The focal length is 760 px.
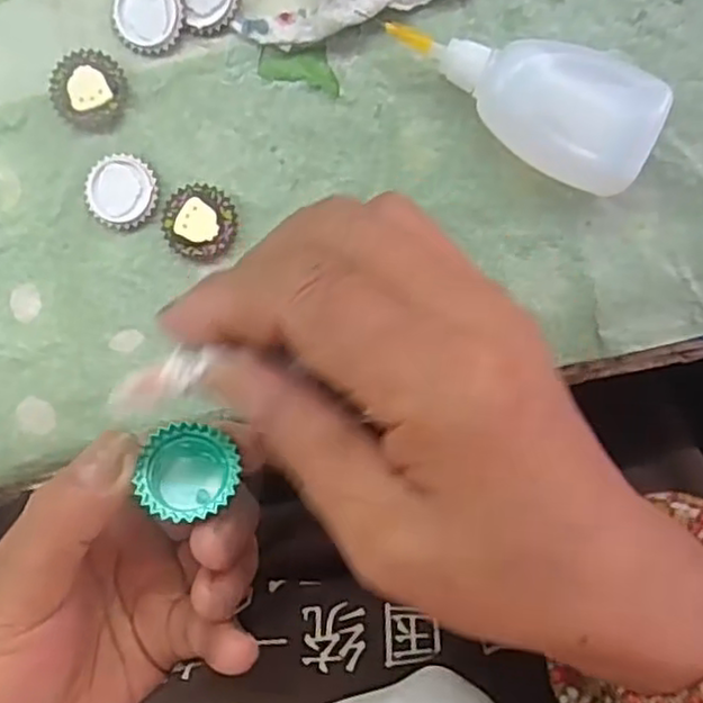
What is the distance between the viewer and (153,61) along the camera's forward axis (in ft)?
0.94

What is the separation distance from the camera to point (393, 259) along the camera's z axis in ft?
0.61

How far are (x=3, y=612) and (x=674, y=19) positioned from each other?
30.7cm

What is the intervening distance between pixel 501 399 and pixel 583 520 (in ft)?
0.13

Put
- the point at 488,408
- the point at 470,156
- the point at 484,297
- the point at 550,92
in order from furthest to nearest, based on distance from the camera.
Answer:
the point at 470,156, the point at 550,92, the point at 484,297, the point at 488,408

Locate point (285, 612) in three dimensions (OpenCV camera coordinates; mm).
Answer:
(-25, 98, 286)

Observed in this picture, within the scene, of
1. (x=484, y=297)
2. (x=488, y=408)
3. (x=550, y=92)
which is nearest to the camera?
(x=488, y=408)

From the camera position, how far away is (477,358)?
16.4cm

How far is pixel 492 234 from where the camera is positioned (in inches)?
11.46

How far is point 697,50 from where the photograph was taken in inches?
11.27

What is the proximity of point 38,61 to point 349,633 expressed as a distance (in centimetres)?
24.6

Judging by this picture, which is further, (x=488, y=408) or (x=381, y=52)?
(x=381, y=52)

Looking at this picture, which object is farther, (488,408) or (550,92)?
(550,92)

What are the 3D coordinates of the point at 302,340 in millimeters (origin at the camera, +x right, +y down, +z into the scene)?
(-11, -3, 174)

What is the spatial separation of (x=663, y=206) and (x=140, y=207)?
0.20 metres

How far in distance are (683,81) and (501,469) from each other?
199 millimetres

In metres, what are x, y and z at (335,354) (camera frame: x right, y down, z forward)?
(-0.004, 0.001, 0.171)

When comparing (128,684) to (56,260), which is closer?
(128,684)

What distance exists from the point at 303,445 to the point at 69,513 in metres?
0.08

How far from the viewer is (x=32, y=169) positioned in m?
0.29

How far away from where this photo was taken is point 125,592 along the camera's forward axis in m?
0.27

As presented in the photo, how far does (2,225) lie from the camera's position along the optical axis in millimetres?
291

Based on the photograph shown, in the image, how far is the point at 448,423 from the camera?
16.5cm
